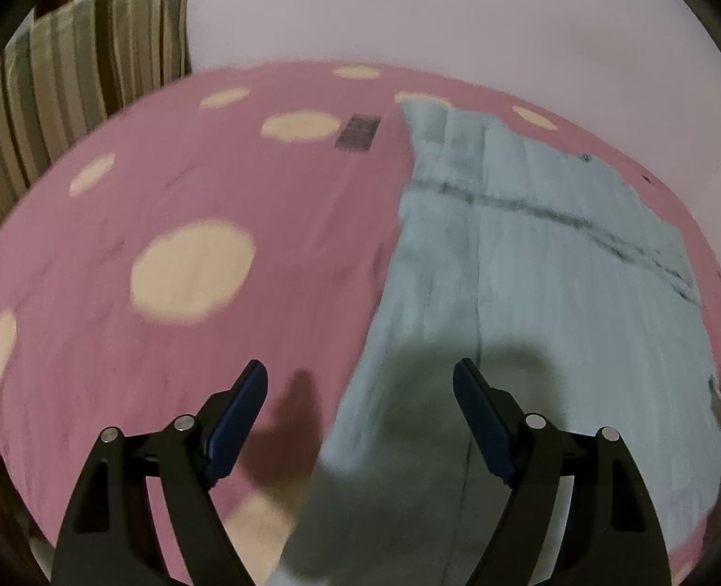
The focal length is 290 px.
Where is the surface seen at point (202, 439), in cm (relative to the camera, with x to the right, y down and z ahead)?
(-4.5, 4.1, 6.4)

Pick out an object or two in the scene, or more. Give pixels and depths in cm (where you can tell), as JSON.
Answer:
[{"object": "striped curtain", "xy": [81, 62]}, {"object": "pink bedspread", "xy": [212, 184], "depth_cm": 24.4}, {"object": "dark printed label", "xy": [357, 131], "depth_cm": 32.4}]

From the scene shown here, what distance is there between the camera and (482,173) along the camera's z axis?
25.0cm

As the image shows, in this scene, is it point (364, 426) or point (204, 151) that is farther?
point (204, 151)

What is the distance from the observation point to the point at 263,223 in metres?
0.214

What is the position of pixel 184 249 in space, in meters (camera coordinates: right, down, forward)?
(-0.138, -0.034, 0.193)

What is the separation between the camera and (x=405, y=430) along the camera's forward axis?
0.388 feet

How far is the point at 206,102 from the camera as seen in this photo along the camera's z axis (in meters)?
0.410

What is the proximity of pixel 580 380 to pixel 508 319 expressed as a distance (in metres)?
0.065

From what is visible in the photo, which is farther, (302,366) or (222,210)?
(222,210)

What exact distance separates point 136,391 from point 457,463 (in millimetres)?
182

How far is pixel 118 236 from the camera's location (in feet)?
0.657

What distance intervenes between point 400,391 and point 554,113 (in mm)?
800

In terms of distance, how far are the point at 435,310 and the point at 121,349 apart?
8.09 inches

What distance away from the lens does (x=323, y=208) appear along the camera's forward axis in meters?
0.228

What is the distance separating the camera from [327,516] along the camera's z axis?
0.097 m

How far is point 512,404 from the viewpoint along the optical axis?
0.254 feet
